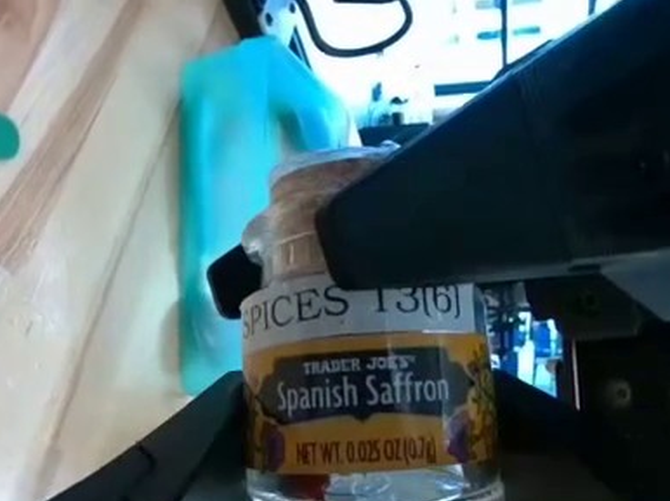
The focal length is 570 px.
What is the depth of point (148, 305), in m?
0.358
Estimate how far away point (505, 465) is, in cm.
9.1
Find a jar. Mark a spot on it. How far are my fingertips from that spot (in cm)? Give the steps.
Where the fingertips would meet: at (380, 402), depth: about 10.9 cm
Jar: at (372, 467), depth: about 8.0 cm
Forward = object depth - fingertip depth = 8.0 - 10.9 = -2.9 cm
Right of the fingertips: about -0.4 cm
Down from the fingertips: about 0.4 cm
Total distance = sqrt(forward^2 + right^2 + down^2) = sqrt((-2.9)^2 + (-0.4)^2 + 0.4^2) = 3.0 cm
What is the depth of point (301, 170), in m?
0.089
